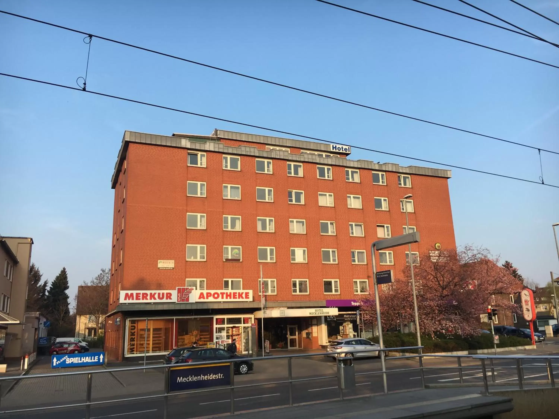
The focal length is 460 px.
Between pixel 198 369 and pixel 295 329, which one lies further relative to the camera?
pixel 295 329

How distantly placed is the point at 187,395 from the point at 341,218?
37.1 m

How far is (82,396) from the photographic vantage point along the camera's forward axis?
8.55 m

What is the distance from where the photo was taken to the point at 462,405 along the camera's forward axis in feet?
33.2

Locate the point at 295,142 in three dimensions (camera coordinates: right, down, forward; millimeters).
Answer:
(1809, -7476, 51594)

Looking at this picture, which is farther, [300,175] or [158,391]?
[300,175]

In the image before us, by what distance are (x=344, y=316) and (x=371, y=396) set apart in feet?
105

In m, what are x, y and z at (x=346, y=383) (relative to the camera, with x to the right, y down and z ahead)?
(1.66, 4.32, 11.44)

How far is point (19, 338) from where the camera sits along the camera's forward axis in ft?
148

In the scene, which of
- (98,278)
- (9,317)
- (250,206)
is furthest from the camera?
(98,278)

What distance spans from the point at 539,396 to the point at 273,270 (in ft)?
99.0

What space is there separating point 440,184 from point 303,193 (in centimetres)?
1761

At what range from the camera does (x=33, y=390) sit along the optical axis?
342 inches

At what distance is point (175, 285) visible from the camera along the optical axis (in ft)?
123

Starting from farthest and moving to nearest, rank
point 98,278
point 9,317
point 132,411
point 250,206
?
point 98,278 → point 250,206 → point 9,317 → point 132,411

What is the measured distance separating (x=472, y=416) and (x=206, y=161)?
34.1 metres

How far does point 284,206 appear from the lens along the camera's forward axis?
43.3 m

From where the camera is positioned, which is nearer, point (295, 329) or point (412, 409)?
point (412, 409)

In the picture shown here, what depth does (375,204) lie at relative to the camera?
4775 centimetres

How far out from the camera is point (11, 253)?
44.5 meters

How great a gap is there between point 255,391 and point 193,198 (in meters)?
30.9

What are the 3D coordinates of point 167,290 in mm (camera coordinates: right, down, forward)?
(-8714, 6302, 35625)

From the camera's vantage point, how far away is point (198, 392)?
9.59 meters
